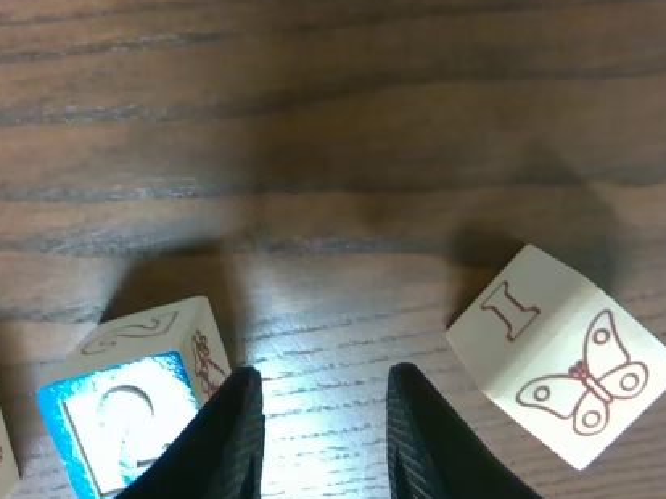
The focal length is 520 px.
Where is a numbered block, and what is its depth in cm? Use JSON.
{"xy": [571, 367], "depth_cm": 10.0}
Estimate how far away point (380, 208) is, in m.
0.12
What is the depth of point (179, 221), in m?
0.12
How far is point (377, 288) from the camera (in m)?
0.13
